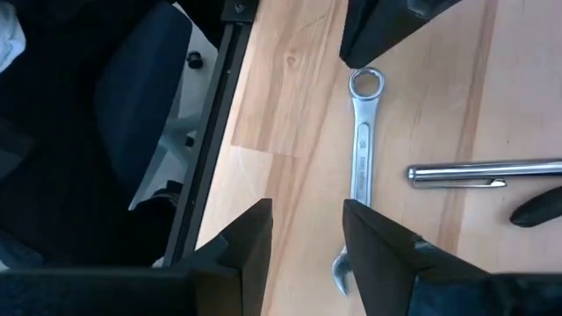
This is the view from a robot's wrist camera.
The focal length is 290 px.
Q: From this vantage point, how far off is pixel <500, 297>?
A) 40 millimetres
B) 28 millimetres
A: A
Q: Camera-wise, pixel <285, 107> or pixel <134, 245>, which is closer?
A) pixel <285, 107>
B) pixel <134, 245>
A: A
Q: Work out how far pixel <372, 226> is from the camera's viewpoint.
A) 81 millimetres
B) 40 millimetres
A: A
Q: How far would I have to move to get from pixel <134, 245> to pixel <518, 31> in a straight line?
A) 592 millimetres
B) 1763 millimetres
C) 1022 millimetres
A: A
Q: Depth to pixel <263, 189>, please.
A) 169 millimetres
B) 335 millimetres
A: A
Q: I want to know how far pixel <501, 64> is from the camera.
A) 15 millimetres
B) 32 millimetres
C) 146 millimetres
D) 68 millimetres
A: C
